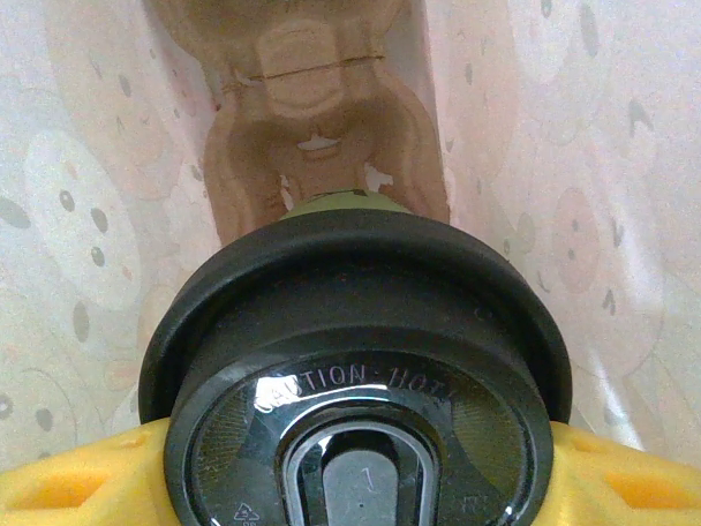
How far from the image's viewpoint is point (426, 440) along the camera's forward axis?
0.242ft

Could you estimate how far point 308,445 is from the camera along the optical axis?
0.073 m

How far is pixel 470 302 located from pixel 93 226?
0.337 ft

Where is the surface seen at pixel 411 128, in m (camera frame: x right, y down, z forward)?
(0.028, -0.062, 0.210)

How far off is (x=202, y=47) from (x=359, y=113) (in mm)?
72

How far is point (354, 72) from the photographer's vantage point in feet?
0.652

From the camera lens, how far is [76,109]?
4.82 inches

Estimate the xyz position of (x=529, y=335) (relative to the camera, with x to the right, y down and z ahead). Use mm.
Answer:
(34, 14, 86)

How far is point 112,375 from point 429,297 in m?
0.089

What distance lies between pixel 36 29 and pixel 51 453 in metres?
0.097

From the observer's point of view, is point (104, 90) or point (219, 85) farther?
point (219, 85)

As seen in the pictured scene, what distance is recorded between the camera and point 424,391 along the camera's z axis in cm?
7.1

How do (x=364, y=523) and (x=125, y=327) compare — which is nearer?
(x=364, y=523)

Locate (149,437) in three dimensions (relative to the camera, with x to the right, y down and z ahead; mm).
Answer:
(-36, 32, 81)

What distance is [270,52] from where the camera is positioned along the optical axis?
193 millimetres

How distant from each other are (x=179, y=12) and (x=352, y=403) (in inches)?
6.96

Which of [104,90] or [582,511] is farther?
[104,90]

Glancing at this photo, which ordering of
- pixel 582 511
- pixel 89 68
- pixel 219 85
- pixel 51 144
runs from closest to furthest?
1. pixel 582 511
2. pixel 51 144
3. pixel 89 68
4. pixel 219 85

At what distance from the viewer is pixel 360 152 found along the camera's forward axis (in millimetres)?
222

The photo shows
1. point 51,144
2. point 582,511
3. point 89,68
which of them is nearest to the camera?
point 582,511

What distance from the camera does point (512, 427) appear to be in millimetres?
73

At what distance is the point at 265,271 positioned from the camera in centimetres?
7.8

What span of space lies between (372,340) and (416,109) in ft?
0.535
